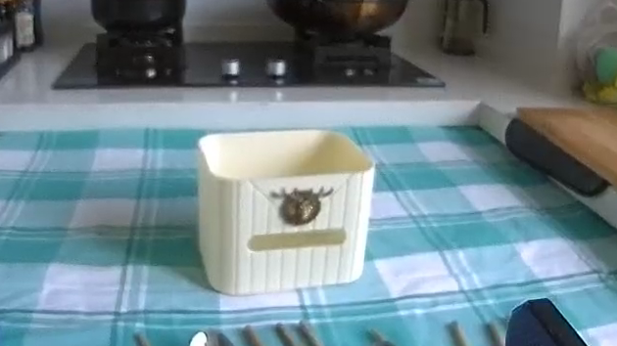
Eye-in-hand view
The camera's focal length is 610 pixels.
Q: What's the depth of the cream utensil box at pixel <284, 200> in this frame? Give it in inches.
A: 22in
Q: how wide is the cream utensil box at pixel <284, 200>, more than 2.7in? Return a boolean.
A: True
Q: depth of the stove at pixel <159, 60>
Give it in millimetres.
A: 1229mm
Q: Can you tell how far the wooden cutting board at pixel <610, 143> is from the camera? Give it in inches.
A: 31in
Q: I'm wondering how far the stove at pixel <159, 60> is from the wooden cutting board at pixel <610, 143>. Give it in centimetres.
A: 86cm
